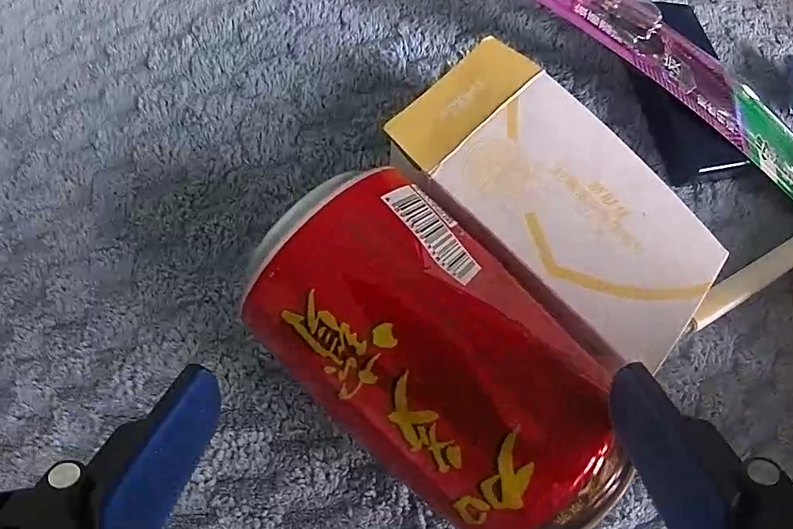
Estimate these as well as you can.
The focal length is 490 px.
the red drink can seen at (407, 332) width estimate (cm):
5.3
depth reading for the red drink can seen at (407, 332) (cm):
10.1
